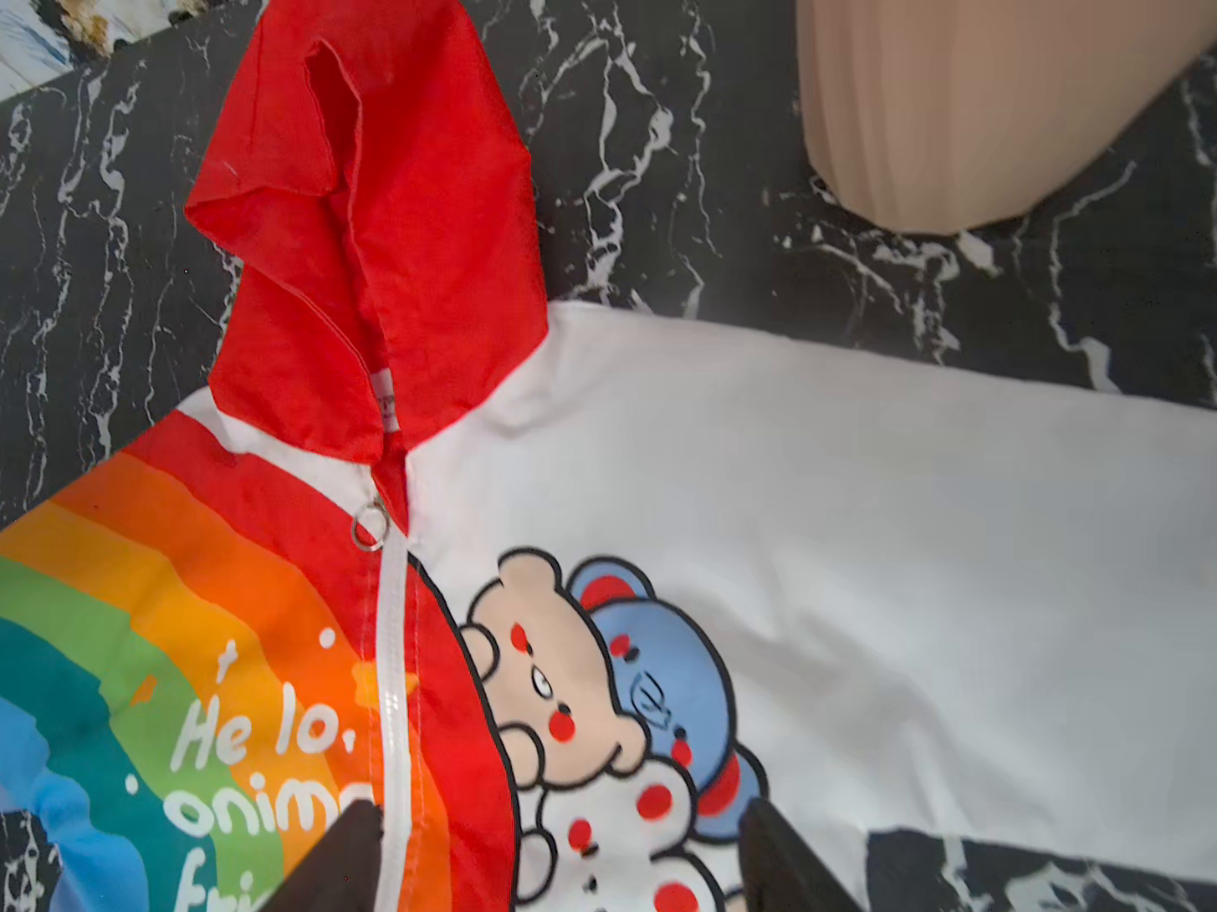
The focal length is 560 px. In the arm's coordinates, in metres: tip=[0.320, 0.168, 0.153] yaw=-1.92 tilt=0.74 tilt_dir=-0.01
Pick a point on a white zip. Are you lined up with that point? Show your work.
White zip: pixel (392, 573)
Spot straight below the gripper: (664, 728)
Offset right in the image ~ -0.124 m
Offset up in the image ~ 0.059 m
Image right, in the arm's axes = (cos(yaw), sin(yaw)) = (cos(-1.92), sin(-1.92)) = (-0.342, -0.940)
Image up, in the arm's axes = (-sin(yaw), cos(yaw)) = (0.940, -0.342)
Move = offset right * image right + offset up * image up = -0.124 * (-0.342, -0.940) + 0.059 * (0.940, -0.342) = (0.098, 0.096) m
New position = tip + move = (0.320, 0.168) + (0.098, 0.096) = (0.418, 0.264) m
Distance to move = sqrt(0.098**2 + 0.096**2) = 0.137 m
Lined up (within 0.02 m)? 0.137 >= 0.02, so no
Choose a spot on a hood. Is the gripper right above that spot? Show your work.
Hood: pixel (364, 185)
Spot straight below the gripper: (664, 728)
Offset right in the image ~ -0.124 m
Offset up in the image ~ 0.221 m
Image right, in the arm's axes = (cos(yaw), sin(yaw)) = (cos(-1.92), sin(-1.92)) = (-0.342, -0.940)
Image up, in the arm's axes = (-sin(yaw), cos(yaw)) = (0.940, -0.342)
Move = offset right * image right + offset up * image up = -0.124 * (-0.342, -0.940) + 0.221 * (0.940, -0.342) = (0.250, 0.041) m
New position = tip + move = (0.320, 0.168) + (0.250, 0.041) = (0.570, 0.209) m
Distance to move = sqrt(0.250**2 + 0.041**2) = 0.253 m
Lined up (within 0.02 m)? 0.253 >= 0.02, so no
